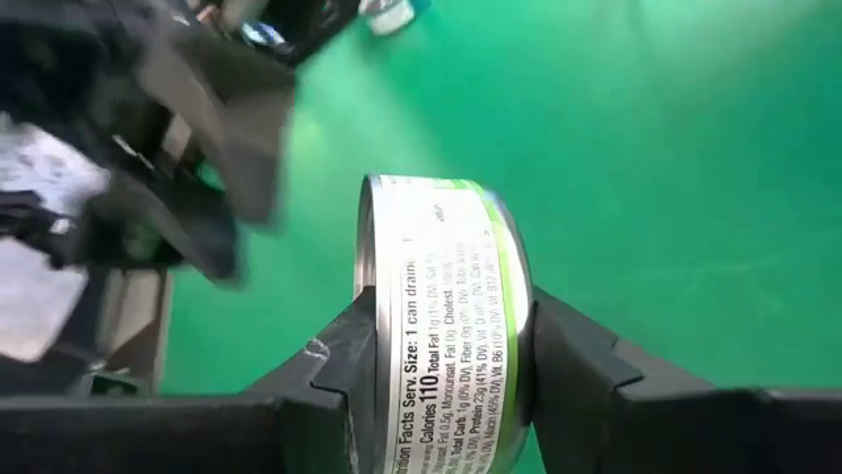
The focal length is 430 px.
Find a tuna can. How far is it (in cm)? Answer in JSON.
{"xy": [442, 263], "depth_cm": 9.2}
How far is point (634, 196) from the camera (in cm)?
22.3
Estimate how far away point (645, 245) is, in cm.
20.6
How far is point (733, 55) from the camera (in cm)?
23.9
